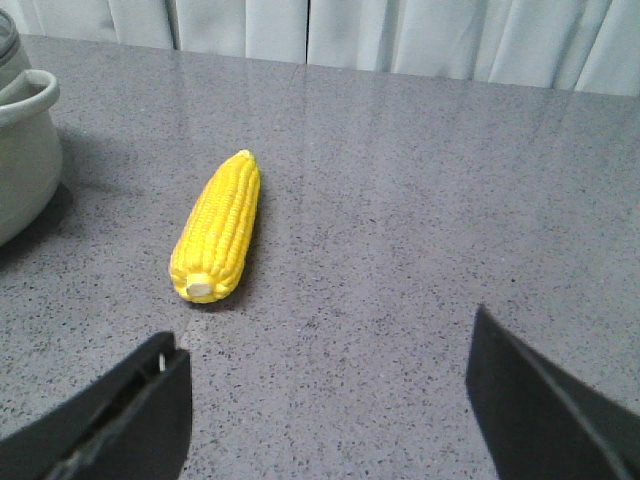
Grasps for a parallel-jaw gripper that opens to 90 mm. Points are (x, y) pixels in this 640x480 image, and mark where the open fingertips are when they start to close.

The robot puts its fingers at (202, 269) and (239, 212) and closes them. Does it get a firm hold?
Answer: No

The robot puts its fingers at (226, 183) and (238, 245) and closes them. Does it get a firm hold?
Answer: No

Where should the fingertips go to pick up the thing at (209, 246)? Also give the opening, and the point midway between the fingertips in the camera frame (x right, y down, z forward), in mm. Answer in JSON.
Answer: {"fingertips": [[173, 238], [271, 216]], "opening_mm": 80, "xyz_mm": [-75, -1, 396]}

